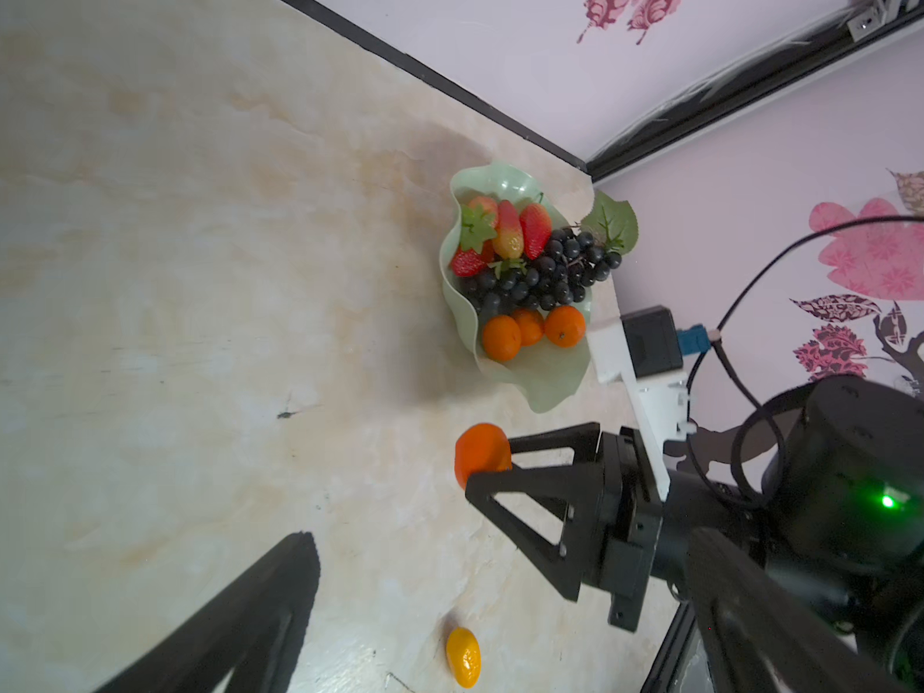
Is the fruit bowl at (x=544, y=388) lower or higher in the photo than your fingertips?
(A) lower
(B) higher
B
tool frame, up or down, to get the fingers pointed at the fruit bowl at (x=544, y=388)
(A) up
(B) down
B
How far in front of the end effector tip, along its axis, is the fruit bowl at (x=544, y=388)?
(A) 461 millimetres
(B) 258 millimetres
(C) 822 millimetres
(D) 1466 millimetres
B
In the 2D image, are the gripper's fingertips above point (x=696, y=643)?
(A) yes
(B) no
A
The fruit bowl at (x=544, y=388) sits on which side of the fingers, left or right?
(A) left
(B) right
B
